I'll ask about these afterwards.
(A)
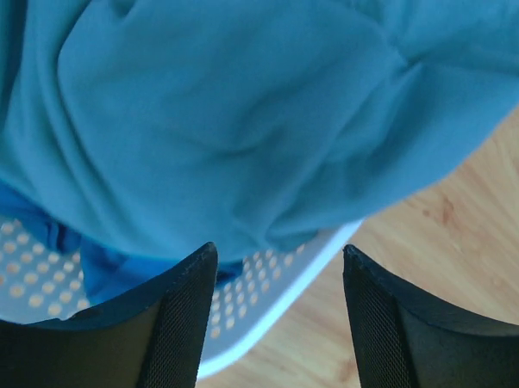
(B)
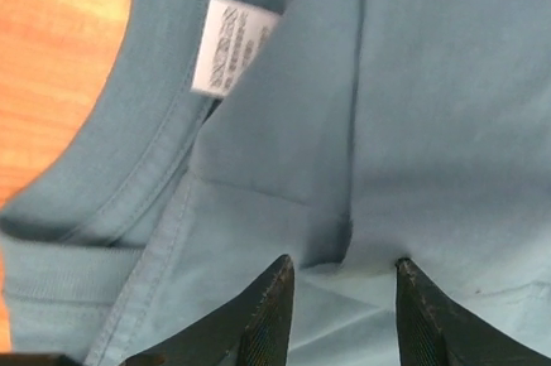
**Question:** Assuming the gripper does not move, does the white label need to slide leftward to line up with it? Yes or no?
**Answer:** No.

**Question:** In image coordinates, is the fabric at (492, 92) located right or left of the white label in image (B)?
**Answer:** Right.

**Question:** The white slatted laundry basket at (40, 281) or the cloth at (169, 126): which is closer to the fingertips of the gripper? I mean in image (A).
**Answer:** The cloth.

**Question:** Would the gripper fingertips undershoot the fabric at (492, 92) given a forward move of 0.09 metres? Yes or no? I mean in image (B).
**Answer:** No.

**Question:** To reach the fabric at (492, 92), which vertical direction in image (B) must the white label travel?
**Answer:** Down.

